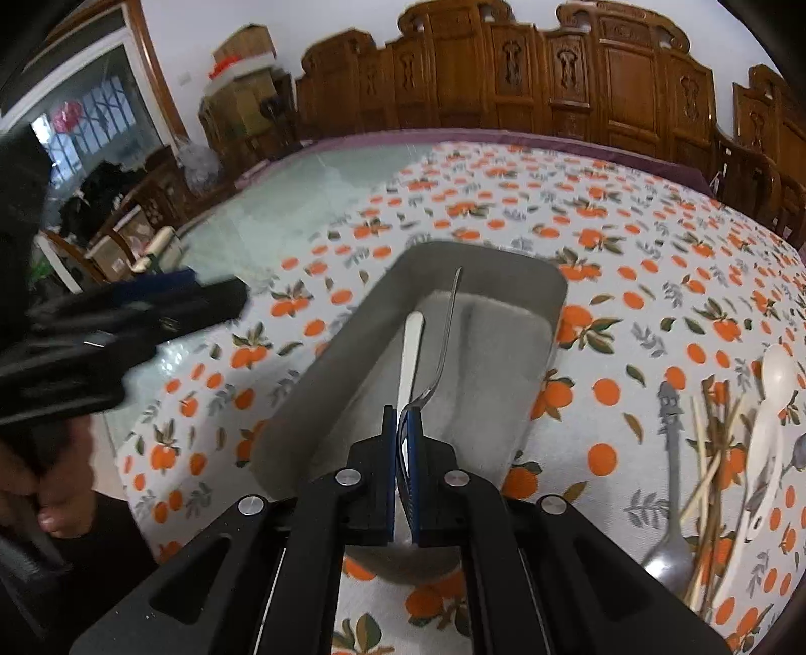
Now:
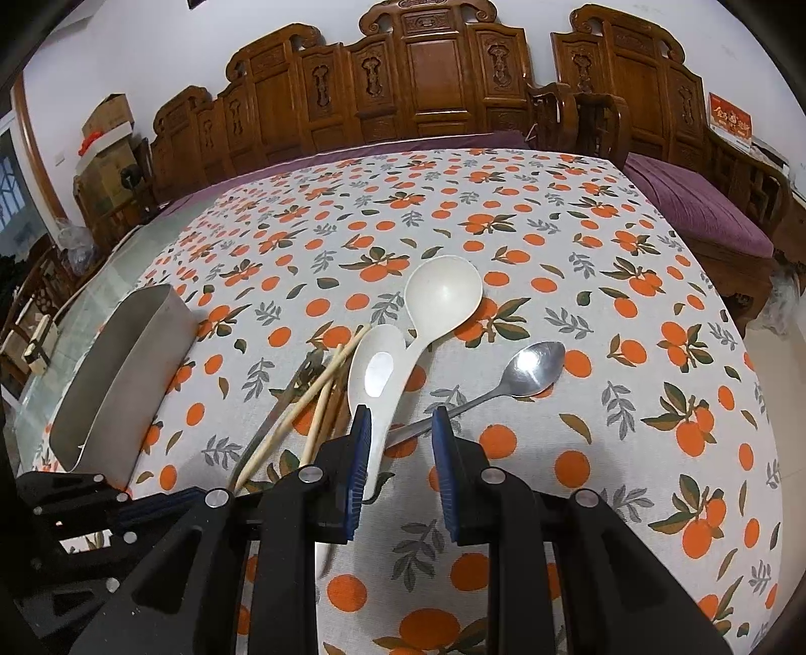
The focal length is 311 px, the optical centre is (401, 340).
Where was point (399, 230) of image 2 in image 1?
[717, 285]
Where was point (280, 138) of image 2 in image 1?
[459, 104]
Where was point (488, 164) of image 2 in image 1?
[733, 227]
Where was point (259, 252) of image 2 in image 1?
[582, 245]
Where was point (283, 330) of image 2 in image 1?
[677, 370]
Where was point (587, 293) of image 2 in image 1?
out of view
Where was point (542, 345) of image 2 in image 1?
out of view
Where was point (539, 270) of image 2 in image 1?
[797, 367]
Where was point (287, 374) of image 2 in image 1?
[698, 424]
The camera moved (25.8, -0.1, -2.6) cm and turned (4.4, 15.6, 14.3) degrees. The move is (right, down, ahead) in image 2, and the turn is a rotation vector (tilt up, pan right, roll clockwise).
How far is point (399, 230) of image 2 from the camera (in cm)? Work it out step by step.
Same point in image 1: (717, 285)
Lens distortion: too large to triangulate
Estimated depth ≈ 31.4 cm
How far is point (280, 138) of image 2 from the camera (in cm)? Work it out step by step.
Same point in image 1: (459, 104)
Lens distortion: too large to triangulate
Estimated depth ≈ 109.8 cm
